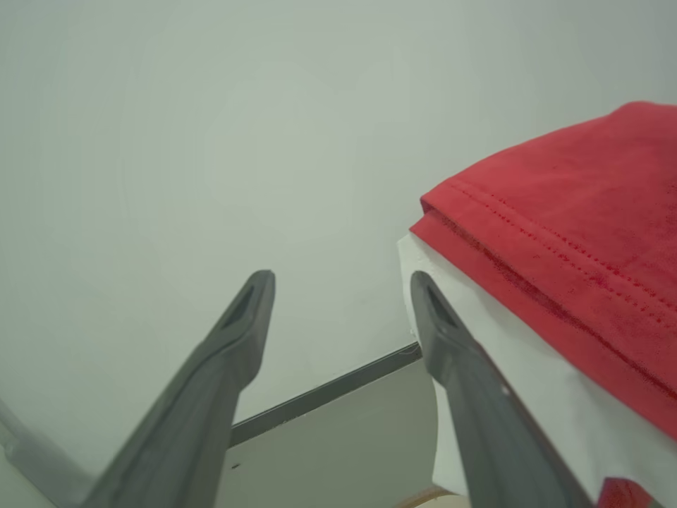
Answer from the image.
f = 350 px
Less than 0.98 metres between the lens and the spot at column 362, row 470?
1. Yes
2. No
1.
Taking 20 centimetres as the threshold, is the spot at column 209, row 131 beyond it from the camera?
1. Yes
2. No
1.
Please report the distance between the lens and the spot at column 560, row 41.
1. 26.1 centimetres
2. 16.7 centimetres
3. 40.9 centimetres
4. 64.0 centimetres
4.
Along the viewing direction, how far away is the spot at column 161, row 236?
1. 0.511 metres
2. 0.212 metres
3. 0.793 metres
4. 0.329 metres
1.
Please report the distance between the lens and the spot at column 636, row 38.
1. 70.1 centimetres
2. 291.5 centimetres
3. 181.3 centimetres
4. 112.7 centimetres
1.
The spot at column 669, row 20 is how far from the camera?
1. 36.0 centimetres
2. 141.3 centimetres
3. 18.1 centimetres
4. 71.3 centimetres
4.
